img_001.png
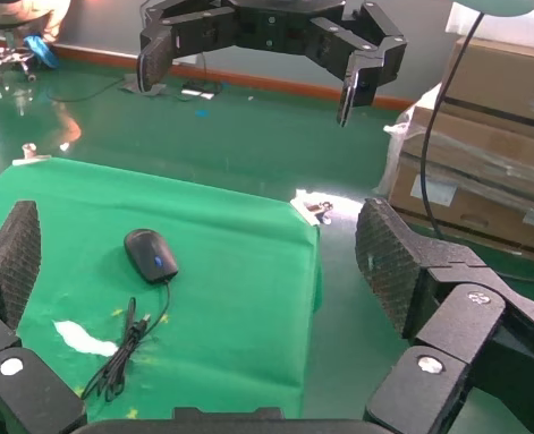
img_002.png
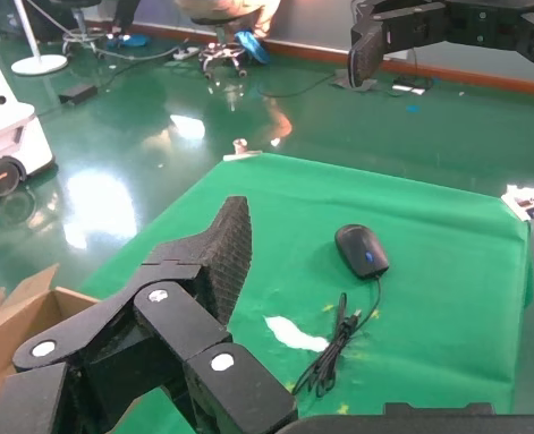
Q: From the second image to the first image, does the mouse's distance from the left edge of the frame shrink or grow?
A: shrink
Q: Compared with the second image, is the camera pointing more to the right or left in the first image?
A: right
